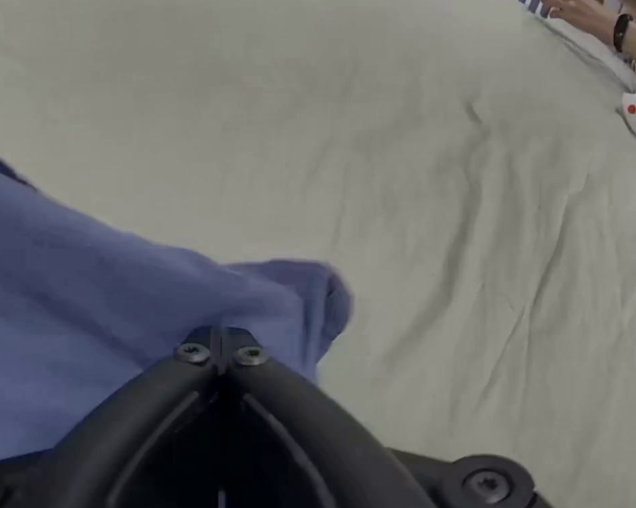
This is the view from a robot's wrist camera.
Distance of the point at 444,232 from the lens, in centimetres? 20.8 cm
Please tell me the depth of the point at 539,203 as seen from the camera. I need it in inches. 9.5 in
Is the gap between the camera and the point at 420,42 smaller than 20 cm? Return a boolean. False
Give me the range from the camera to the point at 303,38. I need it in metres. 0.310 m
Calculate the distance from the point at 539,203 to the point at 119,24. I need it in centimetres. 37.9 cm
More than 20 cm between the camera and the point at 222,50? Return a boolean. True
